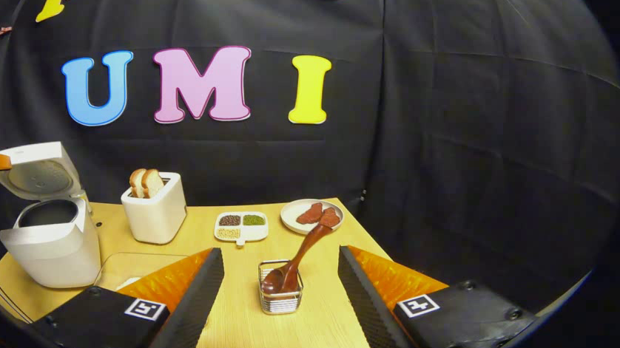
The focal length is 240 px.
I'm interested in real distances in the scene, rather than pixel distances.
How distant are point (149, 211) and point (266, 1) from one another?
37.38 inches

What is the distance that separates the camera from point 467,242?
0.721 meters

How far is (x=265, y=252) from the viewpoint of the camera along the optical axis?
23.56 inches

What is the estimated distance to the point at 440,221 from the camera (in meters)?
0.836

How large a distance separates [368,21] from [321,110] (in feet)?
1.915

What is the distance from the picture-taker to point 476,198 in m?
0.702

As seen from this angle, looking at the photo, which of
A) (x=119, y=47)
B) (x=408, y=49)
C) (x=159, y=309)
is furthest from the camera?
(x=408, y=49)

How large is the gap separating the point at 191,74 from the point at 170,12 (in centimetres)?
31.0

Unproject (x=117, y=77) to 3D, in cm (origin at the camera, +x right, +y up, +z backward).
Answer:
(-68.5, 37.3, -57.2)

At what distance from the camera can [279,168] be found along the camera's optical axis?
0.969 meters

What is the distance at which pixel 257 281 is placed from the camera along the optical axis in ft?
1.632

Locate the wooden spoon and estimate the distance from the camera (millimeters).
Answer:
(299,257), 429 millimeters

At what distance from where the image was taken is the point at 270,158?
937 millimetres

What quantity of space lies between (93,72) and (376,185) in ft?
4.430

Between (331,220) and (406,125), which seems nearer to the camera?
(331,220)

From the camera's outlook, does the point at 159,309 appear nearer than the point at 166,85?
Yes

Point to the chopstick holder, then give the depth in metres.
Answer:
(280, 298), 0.368 metres

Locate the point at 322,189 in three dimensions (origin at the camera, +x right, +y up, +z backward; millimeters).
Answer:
(61, -82, -1095)

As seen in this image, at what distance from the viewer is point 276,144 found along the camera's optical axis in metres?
0.926
